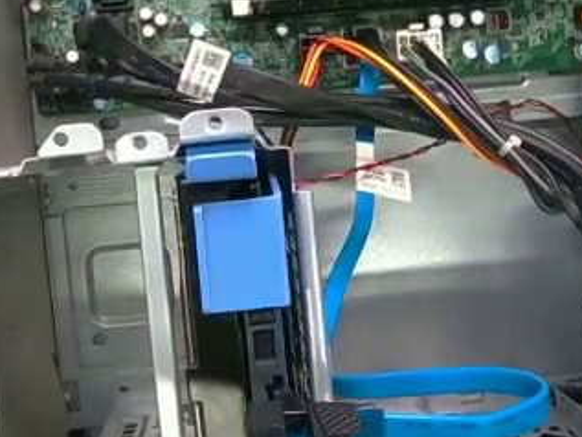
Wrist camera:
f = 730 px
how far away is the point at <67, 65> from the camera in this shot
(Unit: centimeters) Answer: The camera is 29.5 centimeters from the point at <67, 65>.
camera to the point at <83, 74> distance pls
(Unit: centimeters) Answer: It's 25.9 centimeters away.
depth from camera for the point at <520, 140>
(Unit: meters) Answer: Roughly 0.267 meters from the viewpoint.
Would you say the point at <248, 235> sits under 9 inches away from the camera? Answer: yes
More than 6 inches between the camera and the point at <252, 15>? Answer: yes
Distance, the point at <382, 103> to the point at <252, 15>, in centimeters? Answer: They're about 7.5 centimeters apart.
